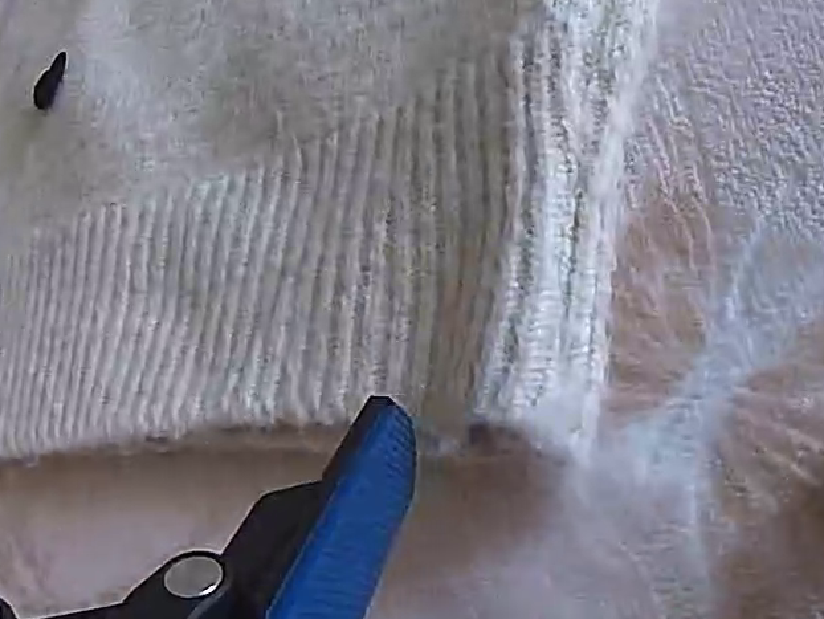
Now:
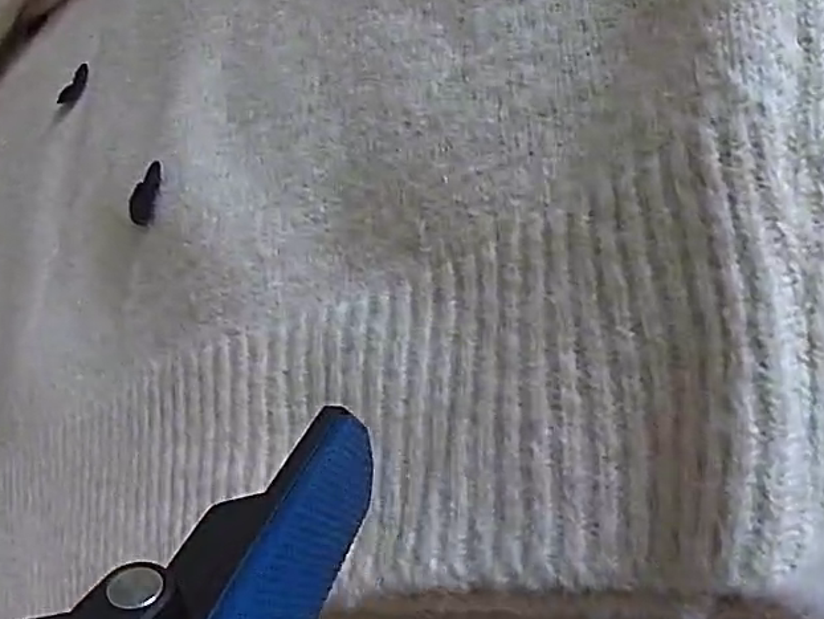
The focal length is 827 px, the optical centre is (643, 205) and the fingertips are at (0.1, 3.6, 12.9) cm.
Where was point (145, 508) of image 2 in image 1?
[13, 363]
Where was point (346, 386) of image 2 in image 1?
[198, 252]
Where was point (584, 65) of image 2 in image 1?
out of view
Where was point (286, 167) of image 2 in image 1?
[175, 64]
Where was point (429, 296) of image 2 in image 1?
[278, 177]
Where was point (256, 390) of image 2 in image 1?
[122, 254]
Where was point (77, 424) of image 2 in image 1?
out of view
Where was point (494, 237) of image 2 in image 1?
[338, 128]
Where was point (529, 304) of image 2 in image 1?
[356, 183]
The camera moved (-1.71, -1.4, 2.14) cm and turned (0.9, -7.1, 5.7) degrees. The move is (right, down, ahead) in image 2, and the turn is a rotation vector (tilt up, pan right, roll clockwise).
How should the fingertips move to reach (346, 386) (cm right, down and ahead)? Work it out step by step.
In image 1: (198, 252)
Lens distortion: significant, but it mostly cancels in the depth
Without the rotation = (198, 252) rotated by (-0.9, 7.1, -5.7) degrees = (329, 299)
Parallax in y = 299 - 386 = -87 px
Pixels from centre = 299 - 205 = 94 px
Depth = (focal length * move down - pixels from centre * move ahead) / parallax = (827 * (-1.4) - 94 * 2.14) / (-87) = (-1157.8 - 201.16) / (-87) = -1358.96 / (-87) = 15.6 cm
Right of the camera ~ -6.0 cm
Down from the camera ~ 3.6 cm
From the fingertips = (right, down, depth) - fingertips = (-6.0, 3.6, 15.6) - (0.1, 3.6, 12.9) = (-6.1, 0.0, 2.7) cm
If I closed now, would that point be between the fingertips? no
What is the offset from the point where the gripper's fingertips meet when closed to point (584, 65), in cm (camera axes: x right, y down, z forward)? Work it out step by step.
In image 1: out of view, so can't triangulate
Estimated depth ~ 15.1 cm
Right of the camera = (x - centre x) * depth / focal length = (584 - 643) * 15.1 / 827 = -1.1 cm
Down from the camera = (y - centre y) * depth / focal length = (65 - 205) * 15.1 / 827 = -2.6 cm
From the fingertips = (right, down, depth) - fingertips = (-1.1, -2.6, 15.1) - (0.1, 3.6, 12.9) = (-1.2, -6.2, 2.2) cm
If I closed now, would that point be between the fingertips? no
